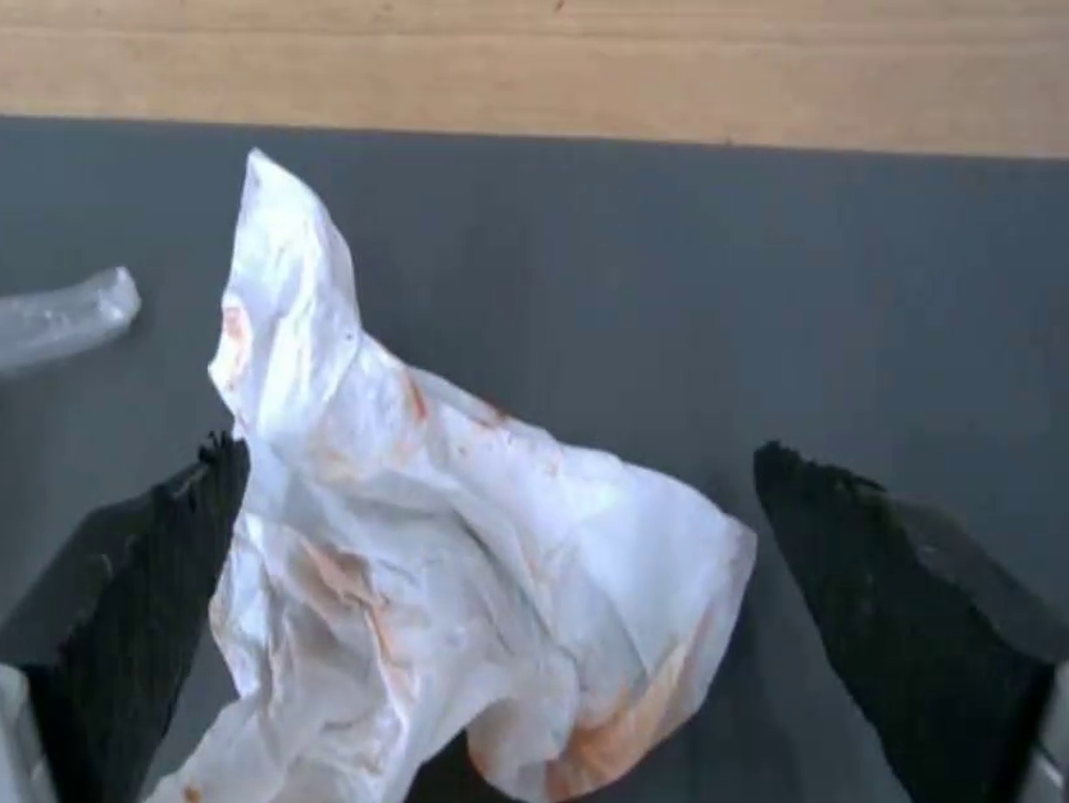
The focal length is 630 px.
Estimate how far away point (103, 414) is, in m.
0.14
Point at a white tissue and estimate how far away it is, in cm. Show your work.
Pixel: (442, 572)
Endpoints: (232, 549), (719, 659)
Size in pixels = sqrt((719 - 232)^2 + (659 - 549)^2) = 499 px
Actual size ≈ 9.0 cm
Depth = focal length * actual size / size in pixels = 630 * 9.0 / 499 = 11.4 cm
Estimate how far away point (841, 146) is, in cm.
16.7
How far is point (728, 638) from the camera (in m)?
0.11
